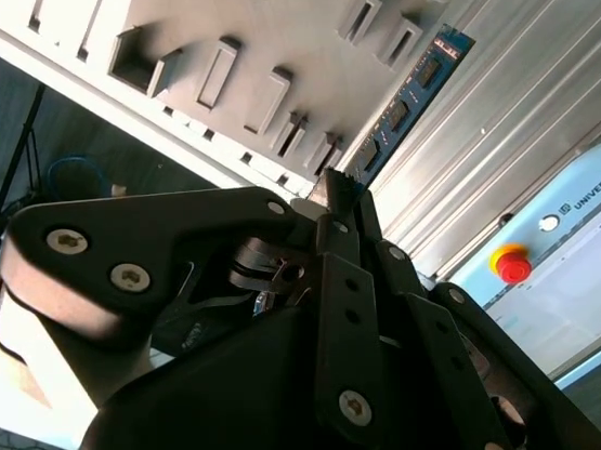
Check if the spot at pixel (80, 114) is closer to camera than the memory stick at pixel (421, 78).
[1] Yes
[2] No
2
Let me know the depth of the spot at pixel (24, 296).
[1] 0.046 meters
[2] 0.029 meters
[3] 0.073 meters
3
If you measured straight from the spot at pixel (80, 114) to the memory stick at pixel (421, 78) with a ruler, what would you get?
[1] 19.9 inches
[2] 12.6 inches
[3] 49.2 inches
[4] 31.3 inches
3
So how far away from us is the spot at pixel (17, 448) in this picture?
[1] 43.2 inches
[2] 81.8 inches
2
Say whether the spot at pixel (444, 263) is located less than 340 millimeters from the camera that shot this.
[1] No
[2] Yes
1
